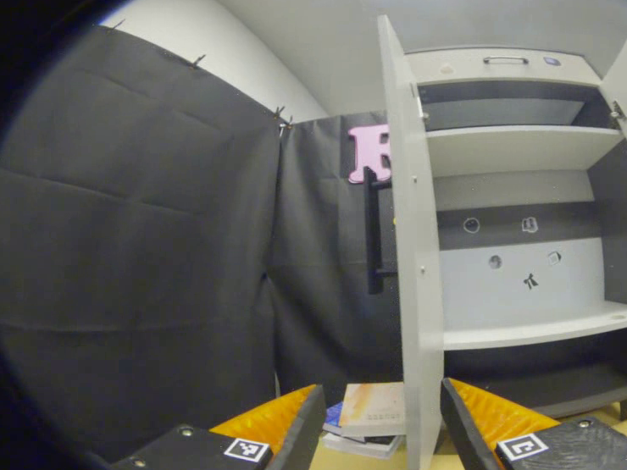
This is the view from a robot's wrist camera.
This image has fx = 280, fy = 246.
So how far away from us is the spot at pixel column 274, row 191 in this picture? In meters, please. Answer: 1.250
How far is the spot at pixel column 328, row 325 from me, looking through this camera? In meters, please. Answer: 1.011
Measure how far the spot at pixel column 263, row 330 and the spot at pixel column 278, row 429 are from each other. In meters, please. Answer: 1.022
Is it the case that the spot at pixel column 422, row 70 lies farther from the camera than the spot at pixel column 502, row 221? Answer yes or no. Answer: no
